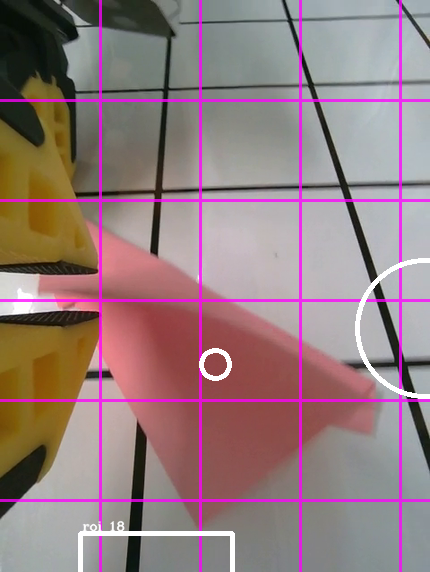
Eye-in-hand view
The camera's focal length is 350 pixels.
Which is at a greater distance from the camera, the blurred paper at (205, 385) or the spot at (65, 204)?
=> The blurred paper at (205, 385), it's more distant.
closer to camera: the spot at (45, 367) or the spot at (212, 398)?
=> It's the spot at (45, 367).
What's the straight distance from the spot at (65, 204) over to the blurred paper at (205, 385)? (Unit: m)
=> 0.088 m or so.
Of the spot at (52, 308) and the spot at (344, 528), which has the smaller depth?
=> the spot at (344, 528)
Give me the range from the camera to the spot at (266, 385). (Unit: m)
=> Close to 0.135 m.
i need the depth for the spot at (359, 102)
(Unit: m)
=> Roughly 0.231 m.
